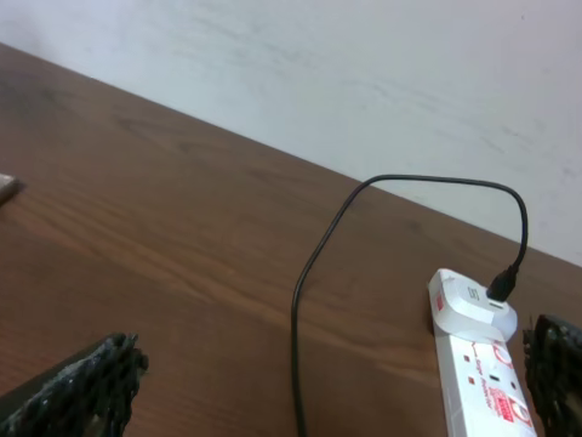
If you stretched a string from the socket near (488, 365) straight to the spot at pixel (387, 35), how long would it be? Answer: around 424 mm
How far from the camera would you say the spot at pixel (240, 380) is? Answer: around 274 mm
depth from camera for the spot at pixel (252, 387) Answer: around 272 mm
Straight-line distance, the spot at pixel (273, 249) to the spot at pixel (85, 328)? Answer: around 183 mm
